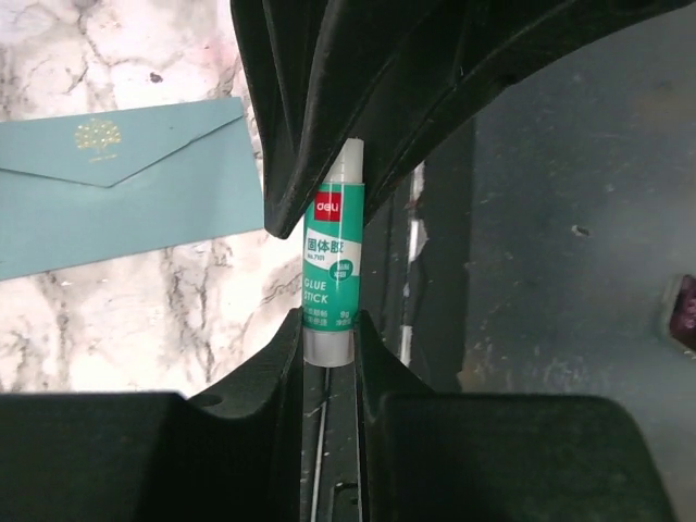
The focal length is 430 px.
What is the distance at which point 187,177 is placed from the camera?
0.33m

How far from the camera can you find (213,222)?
1.105 ft

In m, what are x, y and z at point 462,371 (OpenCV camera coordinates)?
(0.101, 0.096, 0.388)

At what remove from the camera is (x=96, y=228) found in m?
0.31

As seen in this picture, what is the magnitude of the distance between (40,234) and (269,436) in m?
0.32

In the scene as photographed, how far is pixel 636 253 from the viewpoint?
0.47 meters

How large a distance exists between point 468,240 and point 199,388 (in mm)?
267

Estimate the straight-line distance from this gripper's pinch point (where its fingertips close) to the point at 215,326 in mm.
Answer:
209

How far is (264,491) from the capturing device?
6.5 cm

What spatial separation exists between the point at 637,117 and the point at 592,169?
10.0cm

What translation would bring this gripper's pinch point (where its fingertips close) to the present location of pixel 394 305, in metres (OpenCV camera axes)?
(0.044, 0.015, 0.228)

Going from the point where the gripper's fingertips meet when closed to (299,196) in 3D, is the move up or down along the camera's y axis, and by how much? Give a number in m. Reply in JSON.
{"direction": "up", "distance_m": 0.040}

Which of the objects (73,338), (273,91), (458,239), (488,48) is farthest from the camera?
(458,239)

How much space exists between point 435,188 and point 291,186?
0.963 ft

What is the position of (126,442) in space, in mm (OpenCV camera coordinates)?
(-17, 13, 32)

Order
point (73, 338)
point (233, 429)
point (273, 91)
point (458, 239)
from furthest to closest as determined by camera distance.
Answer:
point (458, 239)
point (73, 338)
point (273, 91)
point (233, 429)

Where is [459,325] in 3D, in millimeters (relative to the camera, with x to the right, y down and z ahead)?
(99, 55, 392)

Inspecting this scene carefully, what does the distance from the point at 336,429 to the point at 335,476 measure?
3.8cm

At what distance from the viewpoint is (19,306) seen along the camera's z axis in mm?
293

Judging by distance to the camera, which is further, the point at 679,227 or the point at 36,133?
the point at 679,227

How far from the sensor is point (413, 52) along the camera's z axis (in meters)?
0.12

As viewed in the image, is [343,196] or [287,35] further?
[343,196]

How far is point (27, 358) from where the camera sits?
292 millimetres

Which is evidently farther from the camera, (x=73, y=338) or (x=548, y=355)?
(x=548, y=355)

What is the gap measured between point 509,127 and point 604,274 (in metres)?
0.19

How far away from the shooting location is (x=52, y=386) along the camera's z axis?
0.967 ft

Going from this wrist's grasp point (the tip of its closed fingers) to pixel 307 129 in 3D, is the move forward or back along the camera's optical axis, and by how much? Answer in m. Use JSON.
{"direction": "back", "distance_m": 0.041}
